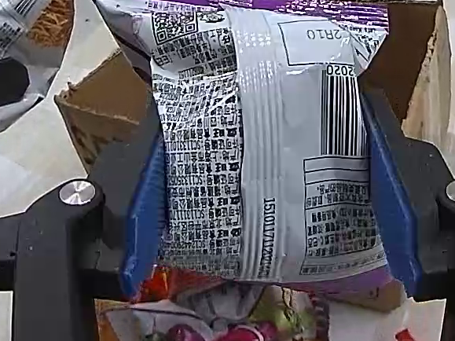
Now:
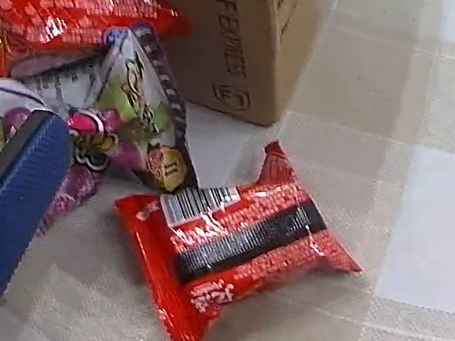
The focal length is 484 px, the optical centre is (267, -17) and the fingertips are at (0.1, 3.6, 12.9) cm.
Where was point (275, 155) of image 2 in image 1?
out of view
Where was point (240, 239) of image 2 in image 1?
out of view
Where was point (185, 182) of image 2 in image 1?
out of view
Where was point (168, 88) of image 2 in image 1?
[315, 298]
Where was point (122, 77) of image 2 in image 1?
[277, 297]
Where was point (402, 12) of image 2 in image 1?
out of view
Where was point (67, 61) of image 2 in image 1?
[220, 283]
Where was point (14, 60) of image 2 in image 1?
[179, 289]
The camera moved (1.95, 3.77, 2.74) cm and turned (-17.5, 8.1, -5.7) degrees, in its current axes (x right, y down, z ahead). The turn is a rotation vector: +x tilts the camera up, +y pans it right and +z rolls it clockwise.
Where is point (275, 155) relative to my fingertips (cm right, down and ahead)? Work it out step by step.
Same point in image 1: out of view, so can't triangulate
Depth ≈ 19.6 cm
Right of the camera ≈ 0.3 cm
Down from the camera ≈ 7.3 cm
Offset = (right, down, depth) − fingertips = (0.3, 7.3, 19.6) − (0.1, 3.6, 12.9) = (0.2, 3.7, 6.7) cm
Is that point where the fingertips would close? no
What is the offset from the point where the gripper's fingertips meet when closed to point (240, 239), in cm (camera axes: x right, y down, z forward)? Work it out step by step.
Same point in image 1: out of view, so can't triangulate
Depth ≈ 16.2 cm
Right of the camera ≈ -1.0 cm
Down from the camera ≈ 9.5 cm
Offset = (right, down, depth) − fingertips = (-1.0, 9.5, 16.2) − (0.1, 3.6, 12.9) = (-1.1, 5.9, 3.3) cm
Is that point where the fingertips would close? no
